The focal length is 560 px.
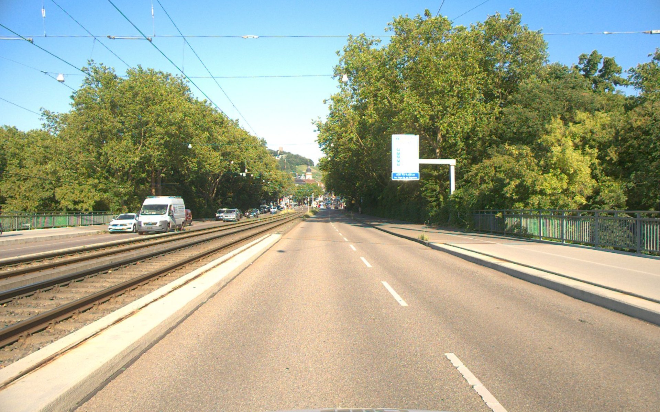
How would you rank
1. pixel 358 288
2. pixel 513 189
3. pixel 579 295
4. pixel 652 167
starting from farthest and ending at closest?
pixel 513 189
pixel 652 167
pixel 358 288
pixel 579 295

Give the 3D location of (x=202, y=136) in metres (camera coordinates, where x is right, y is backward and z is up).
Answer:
(-15.95, -66.42, 7.59)

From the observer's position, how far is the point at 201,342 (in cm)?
661

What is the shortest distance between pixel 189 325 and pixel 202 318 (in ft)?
1.72

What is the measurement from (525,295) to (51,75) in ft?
84.6

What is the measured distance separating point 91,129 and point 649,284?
53797 mm

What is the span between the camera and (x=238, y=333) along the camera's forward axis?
6919mm

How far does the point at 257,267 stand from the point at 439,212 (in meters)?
28.7

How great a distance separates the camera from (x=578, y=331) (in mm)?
7146

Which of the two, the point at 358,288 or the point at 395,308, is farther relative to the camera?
the point at 358,288

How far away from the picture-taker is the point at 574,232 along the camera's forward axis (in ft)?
66.2

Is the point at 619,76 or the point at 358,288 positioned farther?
the point at 619,76

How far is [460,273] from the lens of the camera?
13.7 meters

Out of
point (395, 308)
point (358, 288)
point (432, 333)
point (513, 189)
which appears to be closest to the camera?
point (432, 333)

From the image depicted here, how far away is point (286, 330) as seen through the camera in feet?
22.8

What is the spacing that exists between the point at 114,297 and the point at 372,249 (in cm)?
1364

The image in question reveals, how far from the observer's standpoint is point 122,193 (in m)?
57.7

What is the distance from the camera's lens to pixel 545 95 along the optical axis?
32.4m

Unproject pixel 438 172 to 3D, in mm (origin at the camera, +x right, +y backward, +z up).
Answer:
(8012, -43269, 2222)

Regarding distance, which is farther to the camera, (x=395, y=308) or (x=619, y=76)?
(x=619, y=76)

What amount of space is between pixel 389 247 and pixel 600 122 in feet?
51.9

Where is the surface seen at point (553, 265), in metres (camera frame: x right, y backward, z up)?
(5.30, -13.48, -1.46)

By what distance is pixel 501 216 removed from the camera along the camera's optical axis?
90.6ft
